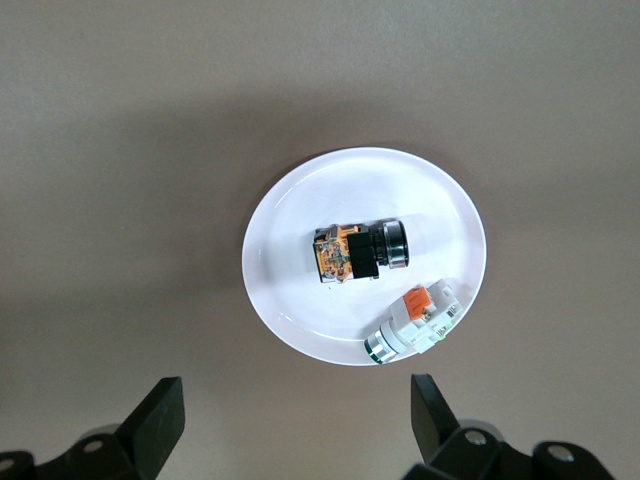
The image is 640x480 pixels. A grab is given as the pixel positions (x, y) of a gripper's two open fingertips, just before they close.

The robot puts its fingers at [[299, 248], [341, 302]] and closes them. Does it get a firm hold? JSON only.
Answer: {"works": false, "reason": "slips"}

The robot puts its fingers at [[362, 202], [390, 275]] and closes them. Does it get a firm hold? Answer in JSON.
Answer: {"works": true}

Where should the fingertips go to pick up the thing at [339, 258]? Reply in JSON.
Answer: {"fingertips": [[337, 205], [380, 279]]}

